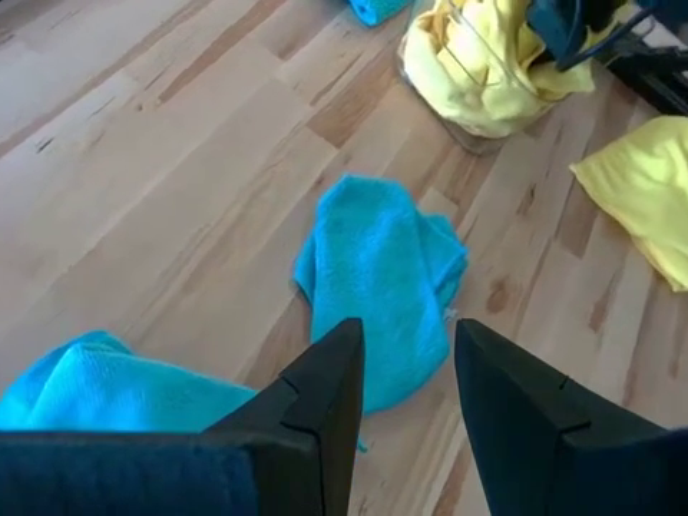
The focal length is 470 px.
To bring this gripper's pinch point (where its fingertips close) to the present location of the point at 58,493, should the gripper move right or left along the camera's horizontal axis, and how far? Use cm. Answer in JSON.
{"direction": "left", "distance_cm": 3.9}

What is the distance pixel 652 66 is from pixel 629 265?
0.292 metres

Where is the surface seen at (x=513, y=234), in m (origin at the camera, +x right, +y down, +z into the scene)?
(0.170, -0.024, 0.455)

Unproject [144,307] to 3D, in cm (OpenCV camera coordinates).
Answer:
(-13.9, 3.5, 33.2)

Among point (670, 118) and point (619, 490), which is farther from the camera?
point (670, 118)

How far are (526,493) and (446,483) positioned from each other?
31.9 cm

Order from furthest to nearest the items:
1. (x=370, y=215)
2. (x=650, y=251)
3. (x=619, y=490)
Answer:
(x=650, y=251)
(x=370, y=215)
(x=619, y=490)

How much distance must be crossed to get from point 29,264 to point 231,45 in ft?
0.823

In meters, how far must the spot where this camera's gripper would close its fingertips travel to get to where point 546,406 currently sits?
0.046

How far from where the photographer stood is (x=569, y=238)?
477mm

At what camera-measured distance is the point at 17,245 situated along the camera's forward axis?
32.2 centimetres

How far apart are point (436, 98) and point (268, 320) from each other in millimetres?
274

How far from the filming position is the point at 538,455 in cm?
6.4

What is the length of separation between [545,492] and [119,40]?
451 mm

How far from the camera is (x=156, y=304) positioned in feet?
1.097

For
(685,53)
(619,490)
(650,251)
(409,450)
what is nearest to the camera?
(619,490)

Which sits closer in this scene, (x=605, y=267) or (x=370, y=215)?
(x=370, y=215)

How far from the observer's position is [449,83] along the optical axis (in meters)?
0.435

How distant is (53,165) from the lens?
1.136ft

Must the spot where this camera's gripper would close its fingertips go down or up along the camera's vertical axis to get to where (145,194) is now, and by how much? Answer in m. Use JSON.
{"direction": "up", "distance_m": 0.068}

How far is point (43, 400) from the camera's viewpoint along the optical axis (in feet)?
0.823

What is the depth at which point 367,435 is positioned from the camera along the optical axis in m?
0.346

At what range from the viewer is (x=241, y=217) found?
14.81 inches

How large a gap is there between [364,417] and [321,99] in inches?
11.29

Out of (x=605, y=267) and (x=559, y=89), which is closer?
(x=559, y=89)

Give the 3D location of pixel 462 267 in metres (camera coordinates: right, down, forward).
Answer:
(0.103, 0.008, 0.398)

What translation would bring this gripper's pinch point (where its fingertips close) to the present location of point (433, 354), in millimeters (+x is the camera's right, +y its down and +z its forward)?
(54, 56, 252)
